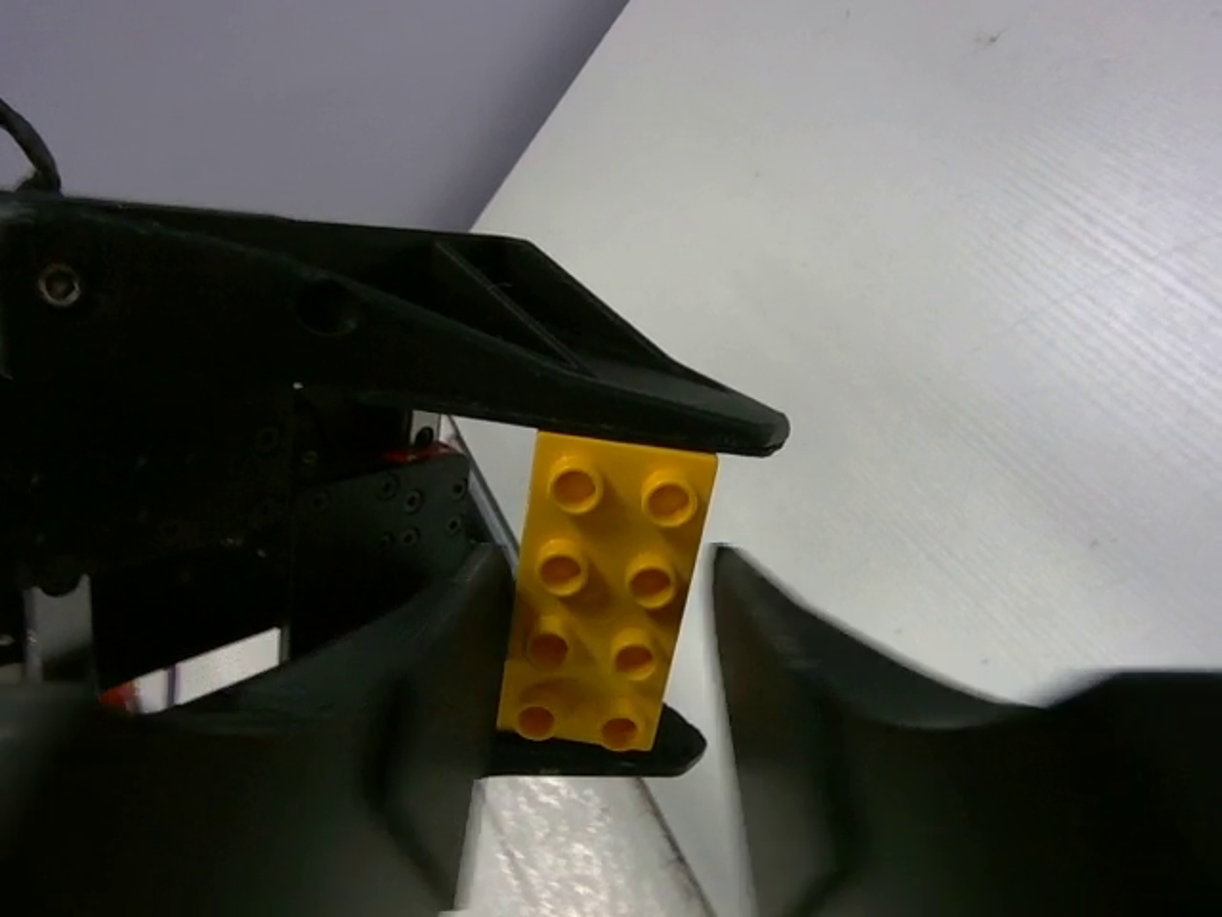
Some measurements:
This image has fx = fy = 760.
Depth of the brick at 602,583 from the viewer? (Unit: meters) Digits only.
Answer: 0.137
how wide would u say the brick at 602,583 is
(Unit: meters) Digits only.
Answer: 0.031
